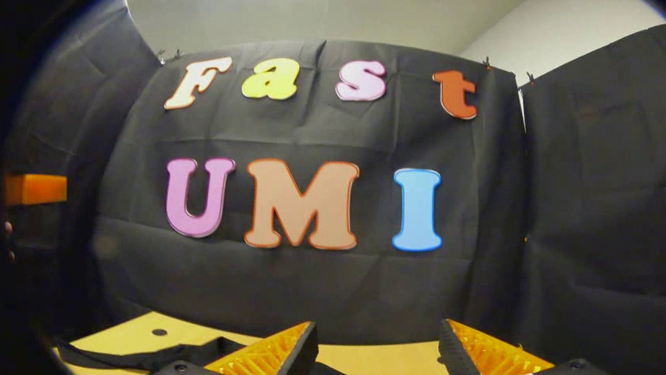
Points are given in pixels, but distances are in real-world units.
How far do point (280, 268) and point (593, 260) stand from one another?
1.062 meters

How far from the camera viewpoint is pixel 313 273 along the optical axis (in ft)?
2.493

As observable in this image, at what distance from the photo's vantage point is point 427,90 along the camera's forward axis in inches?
36.72

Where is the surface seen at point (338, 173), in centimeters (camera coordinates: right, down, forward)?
(1.8, -5.4, 84.5)

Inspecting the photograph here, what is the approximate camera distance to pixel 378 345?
67.6cm

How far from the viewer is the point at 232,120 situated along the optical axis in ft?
3.068

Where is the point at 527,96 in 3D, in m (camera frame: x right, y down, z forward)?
(0.844, -0.531, 0.871)

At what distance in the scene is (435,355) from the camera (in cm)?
56.2

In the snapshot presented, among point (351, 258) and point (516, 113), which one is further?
point (516, 113)

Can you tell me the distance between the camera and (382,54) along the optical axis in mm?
1006

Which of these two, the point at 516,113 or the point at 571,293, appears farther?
the point at 516,113

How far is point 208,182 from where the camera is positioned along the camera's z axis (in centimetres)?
86.3

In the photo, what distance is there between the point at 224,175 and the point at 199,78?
66.1cm

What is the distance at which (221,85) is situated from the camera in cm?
100.4

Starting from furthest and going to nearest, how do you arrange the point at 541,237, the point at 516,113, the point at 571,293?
the point at 516,113
the point at 541,237
the point at 571,293

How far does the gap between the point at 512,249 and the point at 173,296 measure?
1294 millimetres

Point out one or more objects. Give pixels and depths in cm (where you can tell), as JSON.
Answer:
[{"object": "black cloth", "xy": [137, 356]}, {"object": "table", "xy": [387, 366], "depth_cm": 51.8}]

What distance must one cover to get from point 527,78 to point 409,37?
1767mm
